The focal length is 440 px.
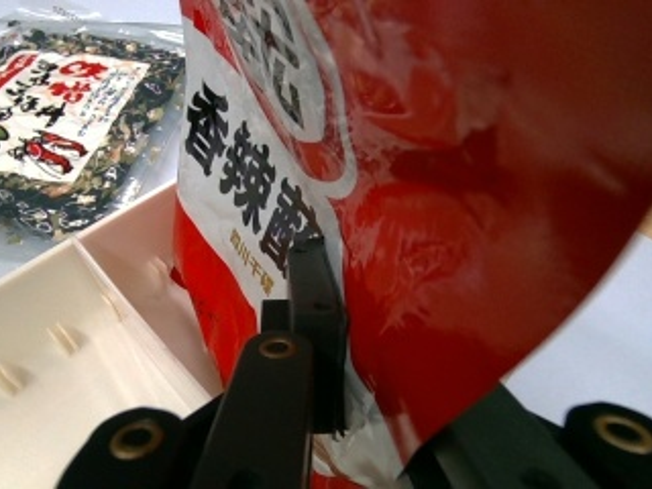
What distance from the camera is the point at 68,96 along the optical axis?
0.27m

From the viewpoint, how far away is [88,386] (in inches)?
6.98

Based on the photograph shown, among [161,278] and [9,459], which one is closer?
[9,459]

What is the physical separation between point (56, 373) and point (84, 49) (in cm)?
24.2

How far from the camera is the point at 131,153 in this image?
0.819 feet

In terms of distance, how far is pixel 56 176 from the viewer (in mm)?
232

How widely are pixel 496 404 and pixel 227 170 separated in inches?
3.65

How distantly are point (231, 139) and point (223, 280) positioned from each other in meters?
0.05

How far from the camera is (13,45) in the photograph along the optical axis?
0.30 metres

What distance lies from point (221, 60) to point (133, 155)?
15.9 centimetres

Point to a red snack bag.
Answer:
(428, 194)

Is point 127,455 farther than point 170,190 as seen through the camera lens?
No

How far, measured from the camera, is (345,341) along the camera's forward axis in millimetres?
78

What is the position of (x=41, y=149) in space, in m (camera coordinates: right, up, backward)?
(-0.164, 0.055, -0.241)

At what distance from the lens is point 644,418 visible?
6.1 centimetres

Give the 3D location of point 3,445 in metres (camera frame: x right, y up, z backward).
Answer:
(-0.125, -0.078, -0.160)

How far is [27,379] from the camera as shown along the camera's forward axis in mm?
171

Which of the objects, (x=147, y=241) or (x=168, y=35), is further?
(x=168, y=35)
